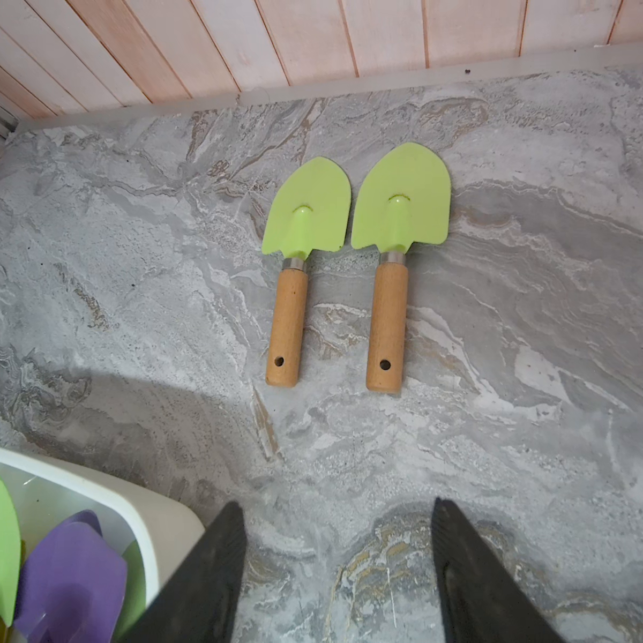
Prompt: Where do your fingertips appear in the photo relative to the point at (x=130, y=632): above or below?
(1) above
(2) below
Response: (1)

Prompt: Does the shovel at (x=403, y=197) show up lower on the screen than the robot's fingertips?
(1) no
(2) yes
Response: (1)

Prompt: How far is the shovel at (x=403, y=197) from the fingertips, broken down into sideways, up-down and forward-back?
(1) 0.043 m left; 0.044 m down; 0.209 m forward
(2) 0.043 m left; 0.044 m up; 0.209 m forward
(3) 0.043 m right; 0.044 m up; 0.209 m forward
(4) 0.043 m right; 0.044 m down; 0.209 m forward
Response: (3)

